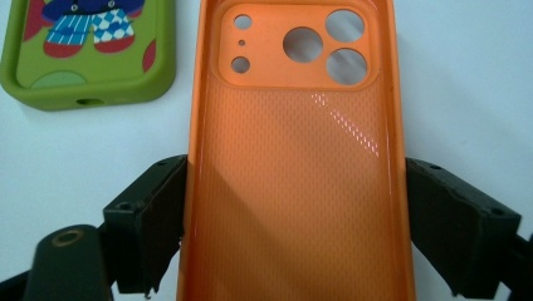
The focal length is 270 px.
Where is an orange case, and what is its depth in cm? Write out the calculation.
Pixel: (297, 236)
Endpoints: (190, 150), (402, 150)
Apparent size = 402 − 190 = 212 px
True size ≈ 6.7 cm
Depth = focal length × true size ÷ apparent size = 270 × 6.7 ÷ 212 = 8.5 cm
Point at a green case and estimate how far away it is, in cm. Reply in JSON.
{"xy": [89, 53], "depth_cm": 12.2}
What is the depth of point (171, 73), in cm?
12.4
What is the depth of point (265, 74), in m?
0.097
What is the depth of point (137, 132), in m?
0.123
